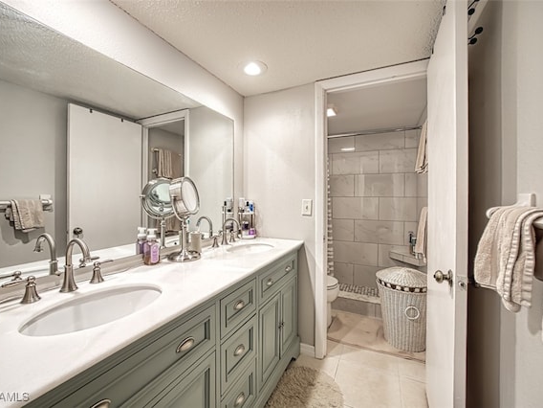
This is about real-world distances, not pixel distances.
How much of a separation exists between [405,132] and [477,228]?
6.97 ft

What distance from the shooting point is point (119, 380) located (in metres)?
0.60

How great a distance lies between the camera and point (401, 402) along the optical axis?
1443 mm

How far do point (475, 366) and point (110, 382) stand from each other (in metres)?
1.48

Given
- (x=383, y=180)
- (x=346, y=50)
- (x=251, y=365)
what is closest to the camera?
(x=251, y=365)

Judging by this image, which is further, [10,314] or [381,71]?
[381,71]

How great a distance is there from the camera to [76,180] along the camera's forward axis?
3.44ft

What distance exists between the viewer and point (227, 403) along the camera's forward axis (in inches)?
40.1

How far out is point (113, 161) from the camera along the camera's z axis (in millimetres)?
1200

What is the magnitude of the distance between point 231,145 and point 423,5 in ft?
4.74

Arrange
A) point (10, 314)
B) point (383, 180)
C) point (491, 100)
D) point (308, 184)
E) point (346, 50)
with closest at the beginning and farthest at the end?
1. point (10, 314)
2. point (491, 100)
3. point (346, 50)
4. point (308, 184)
5. point (383, 180)

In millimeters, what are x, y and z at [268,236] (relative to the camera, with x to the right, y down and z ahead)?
(-31, 276, 2049)

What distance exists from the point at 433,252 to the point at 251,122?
1.66 metres

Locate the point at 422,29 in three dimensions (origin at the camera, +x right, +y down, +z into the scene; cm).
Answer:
(81, -94, 129)

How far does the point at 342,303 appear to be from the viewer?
2.66 metres

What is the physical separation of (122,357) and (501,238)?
1.04 m

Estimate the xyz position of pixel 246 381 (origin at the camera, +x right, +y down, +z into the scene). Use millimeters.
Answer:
(-127, 882, 1177)

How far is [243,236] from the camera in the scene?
6.62 feet

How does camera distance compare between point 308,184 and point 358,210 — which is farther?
point 358,210

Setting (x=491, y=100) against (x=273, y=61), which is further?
(x=273, y=61)

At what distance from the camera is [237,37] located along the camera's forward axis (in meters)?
1.35

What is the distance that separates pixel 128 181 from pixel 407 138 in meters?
2.98

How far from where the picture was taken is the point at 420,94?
209cm
